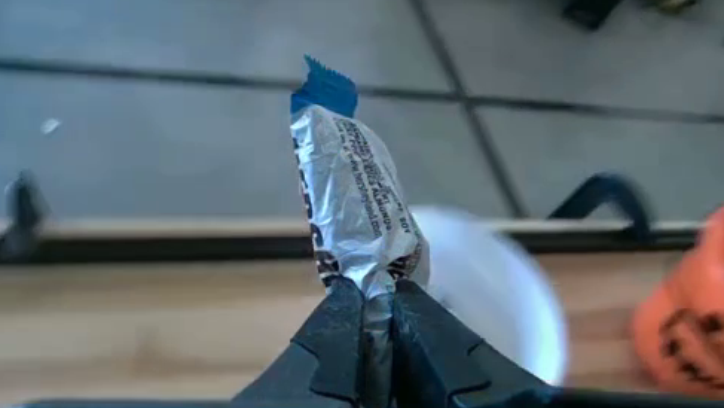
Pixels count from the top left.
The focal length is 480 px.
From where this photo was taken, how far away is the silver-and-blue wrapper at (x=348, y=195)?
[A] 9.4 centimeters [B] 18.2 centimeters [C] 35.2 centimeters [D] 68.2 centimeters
[A] 9.4 centimeters
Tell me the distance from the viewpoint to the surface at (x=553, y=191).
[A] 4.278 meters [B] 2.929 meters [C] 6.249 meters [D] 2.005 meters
[D] 2.005 meters
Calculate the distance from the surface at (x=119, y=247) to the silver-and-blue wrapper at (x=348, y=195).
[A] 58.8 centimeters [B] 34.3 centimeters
[B] 34.3 centimeters
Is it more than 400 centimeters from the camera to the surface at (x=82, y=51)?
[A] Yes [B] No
[B] No
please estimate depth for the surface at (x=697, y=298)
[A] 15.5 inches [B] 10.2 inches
[A] 15.5 inches
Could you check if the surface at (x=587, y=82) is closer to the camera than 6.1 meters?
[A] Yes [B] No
[A] Yes
